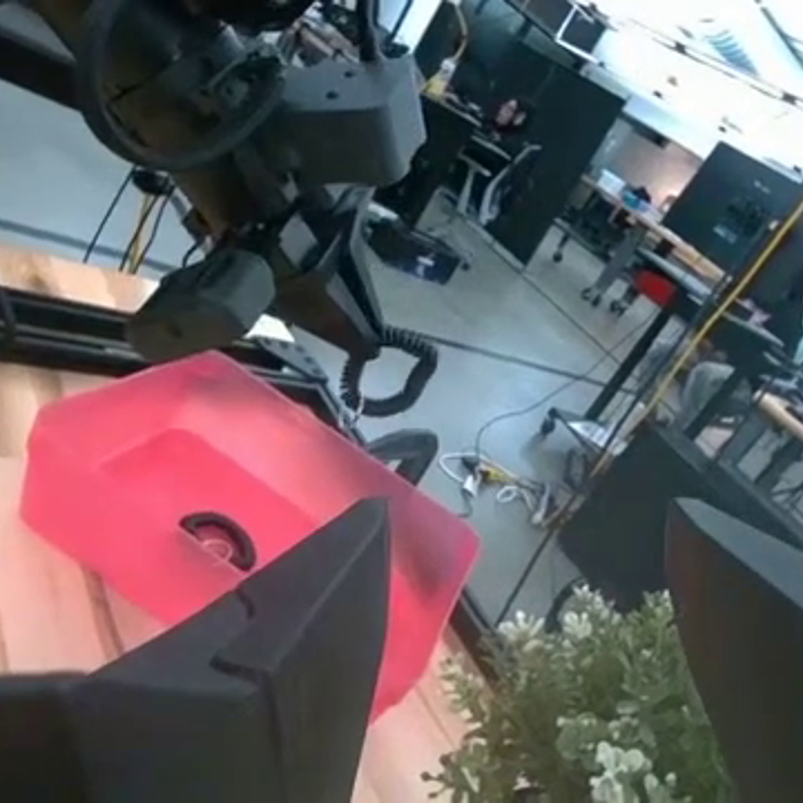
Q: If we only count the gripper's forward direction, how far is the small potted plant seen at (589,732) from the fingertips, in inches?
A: 4.1
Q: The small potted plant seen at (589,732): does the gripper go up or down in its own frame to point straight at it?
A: down
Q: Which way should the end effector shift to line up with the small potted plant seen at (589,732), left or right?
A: right
